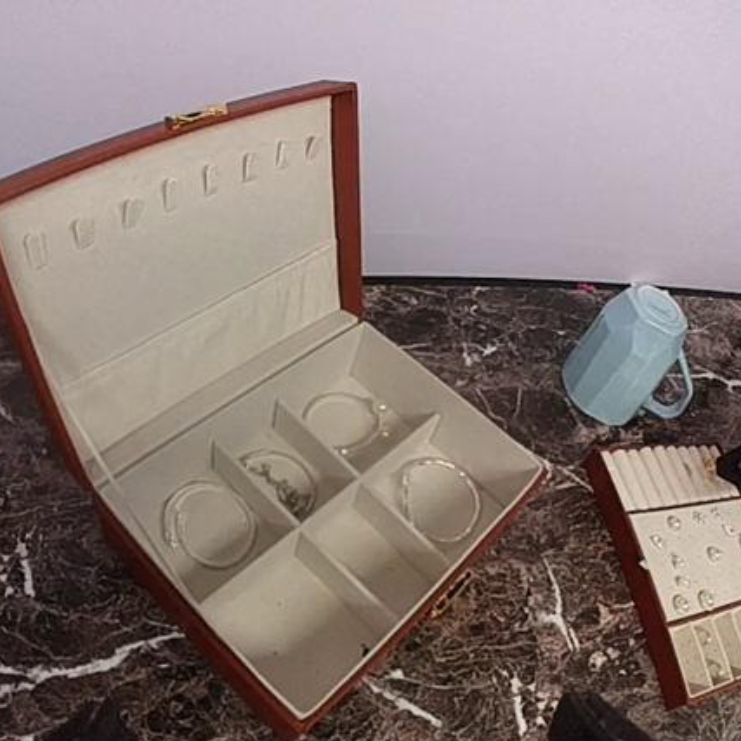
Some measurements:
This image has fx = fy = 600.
Q1. For someone facing the lens head-on, which arm, right or left, would have to reach across their body to touch the pale blue mug?
A1. Right

Q2. If each half of the frame held a separate inventory, which half's inventory, right or left, would contain the pale blue mug?
A2. Right

